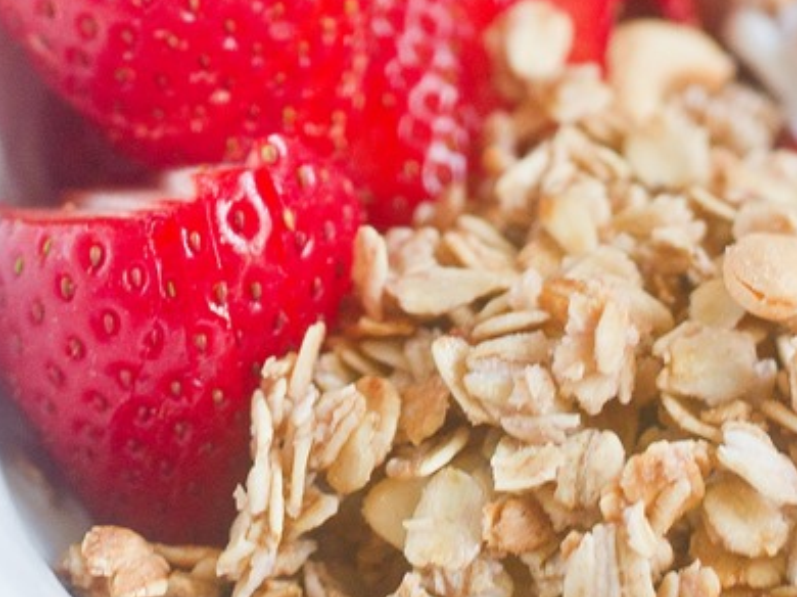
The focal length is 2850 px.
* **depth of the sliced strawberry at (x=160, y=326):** 7 inches
